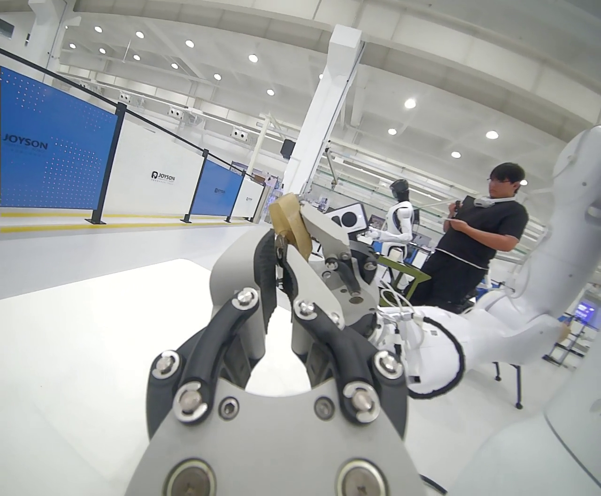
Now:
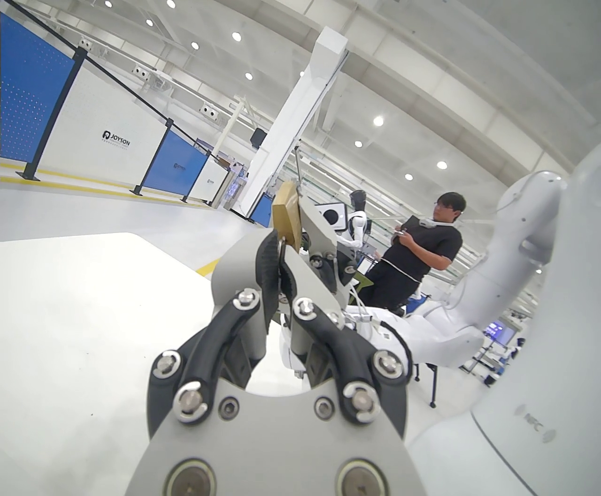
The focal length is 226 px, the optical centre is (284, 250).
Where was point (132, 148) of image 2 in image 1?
[177, 182]
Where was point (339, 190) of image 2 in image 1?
[378, 183]
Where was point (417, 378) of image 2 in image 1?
[497, 378]
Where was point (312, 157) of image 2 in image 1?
[345, 155]
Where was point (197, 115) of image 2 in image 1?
[230, 140]
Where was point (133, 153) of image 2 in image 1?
[178, 187]
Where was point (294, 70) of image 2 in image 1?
[313, 75]
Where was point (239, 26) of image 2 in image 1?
[253, 48]
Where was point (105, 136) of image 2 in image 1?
[153, 176]
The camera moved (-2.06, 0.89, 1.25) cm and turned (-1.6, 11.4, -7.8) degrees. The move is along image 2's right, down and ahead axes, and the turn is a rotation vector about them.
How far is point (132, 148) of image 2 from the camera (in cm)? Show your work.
In image 1: (177, 182)
Lens distortion: small
With the camera's turn undone = (177, 182) rotated by (1.6, -11.4, 7.8) degrees = (127, 147)
Disparity in x = 127 − 132 = -5 px, too small to triangulate
Depth by eye ≈ 300.9 cm
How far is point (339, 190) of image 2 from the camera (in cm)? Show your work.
In image 1: (378, 183)
Lens distortion: small
With the camera's turn undone = (378, 183) rotated by (1.6, -11.4, 7.8) degrees = (337, 190)
Disparity in x = 337 − 339 = -2 px, too small to triangulate
Depth by eye ≈ 706.7 cm
